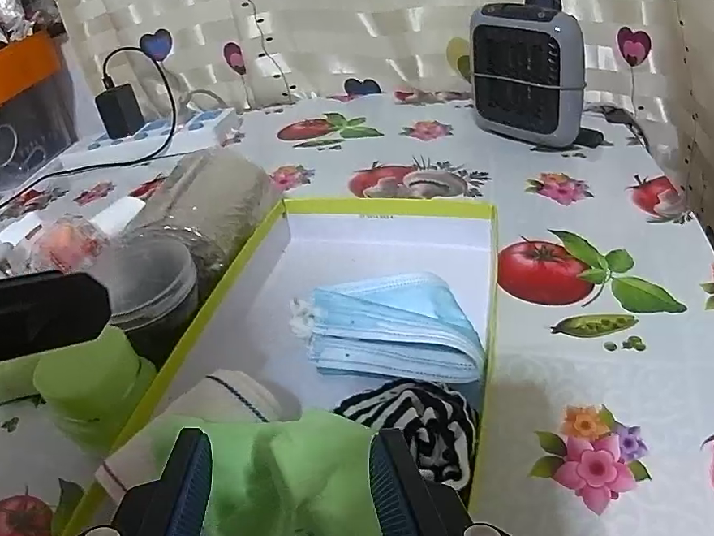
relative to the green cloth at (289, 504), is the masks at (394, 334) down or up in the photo up
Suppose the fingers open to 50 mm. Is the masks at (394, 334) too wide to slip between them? Yes.
